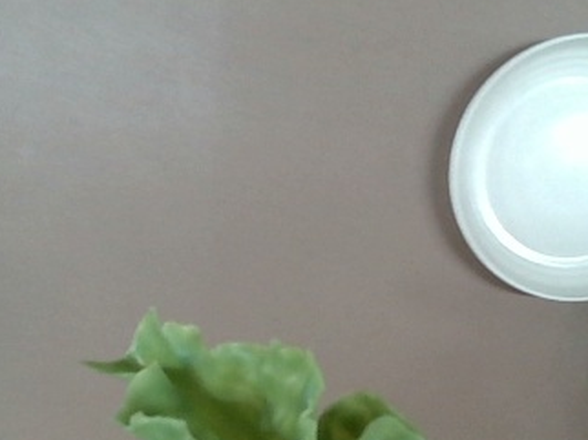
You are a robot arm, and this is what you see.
- the lettuce @ (x=258, y=439)-the beige plate @ (x=581, y=165) closer to camera: lettuce
- more distant of the surface at (x=179, y=342) / the surface at (x=442, y=35): surface at (x=442, y=35)
- the surface at (x=192, y=285) camera depth (centimetres): 58
- measured depth of the surface at (x=581, y=115) (centimetres): 53
- d(the surface at (x=179, y=300), the surface at (x=179, y=342)) (centimetres): 44
- the surface at (x=504, y=382) range from camera (centimetres): 57
